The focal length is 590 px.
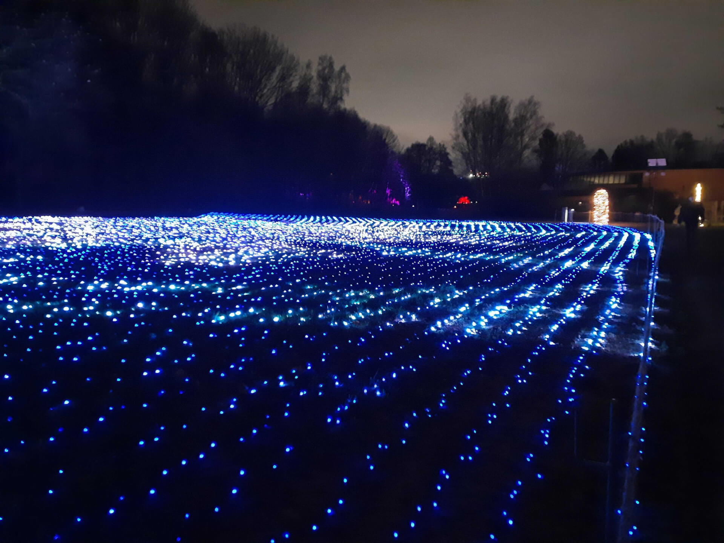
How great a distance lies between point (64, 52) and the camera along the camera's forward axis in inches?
929

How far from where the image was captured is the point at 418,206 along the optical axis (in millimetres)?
45406

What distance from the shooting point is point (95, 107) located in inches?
1015

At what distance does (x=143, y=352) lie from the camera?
4609 mm

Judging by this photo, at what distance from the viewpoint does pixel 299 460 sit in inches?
113

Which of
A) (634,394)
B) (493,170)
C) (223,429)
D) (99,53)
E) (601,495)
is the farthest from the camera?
(493,170)

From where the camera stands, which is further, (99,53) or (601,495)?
(99,53)

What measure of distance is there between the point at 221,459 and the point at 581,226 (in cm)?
2721

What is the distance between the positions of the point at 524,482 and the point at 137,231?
16.8 metres

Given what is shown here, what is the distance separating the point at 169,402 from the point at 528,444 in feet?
6.90

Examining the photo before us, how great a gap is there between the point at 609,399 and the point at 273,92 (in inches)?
1336

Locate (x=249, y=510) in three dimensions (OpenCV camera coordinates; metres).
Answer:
(-0.46, 0.99, 2.43)

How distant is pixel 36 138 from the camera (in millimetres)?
24344

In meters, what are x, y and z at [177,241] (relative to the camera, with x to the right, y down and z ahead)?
(-4.52, -0.73, 14.41)

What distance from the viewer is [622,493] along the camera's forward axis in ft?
8.49

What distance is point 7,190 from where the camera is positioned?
2545 centimetres

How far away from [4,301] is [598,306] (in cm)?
670

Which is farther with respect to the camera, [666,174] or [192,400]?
[666,174]

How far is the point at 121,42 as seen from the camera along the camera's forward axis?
26.1 meters

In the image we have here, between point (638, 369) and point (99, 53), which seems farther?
point (99, 53)

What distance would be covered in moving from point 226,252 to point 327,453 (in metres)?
9.70

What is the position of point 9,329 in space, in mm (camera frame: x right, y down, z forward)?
(-3073, 505, 5137)

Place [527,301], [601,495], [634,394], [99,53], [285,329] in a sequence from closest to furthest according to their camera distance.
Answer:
[601,495], [634,394], [285,329], [527,301], [99,53]
